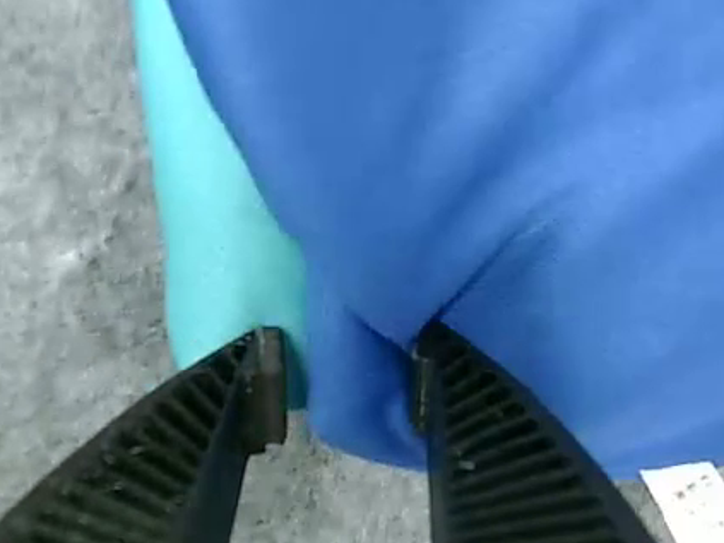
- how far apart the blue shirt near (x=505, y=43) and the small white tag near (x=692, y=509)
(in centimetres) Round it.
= 12
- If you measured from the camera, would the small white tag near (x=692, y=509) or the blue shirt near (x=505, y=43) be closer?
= blue shirt
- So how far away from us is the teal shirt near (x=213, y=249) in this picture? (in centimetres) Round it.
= 14
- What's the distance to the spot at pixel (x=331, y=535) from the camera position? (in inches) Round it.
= 7
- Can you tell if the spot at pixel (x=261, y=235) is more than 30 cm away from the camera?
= no
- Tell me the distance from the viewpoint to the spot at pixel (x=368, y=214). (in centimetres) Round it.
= 15
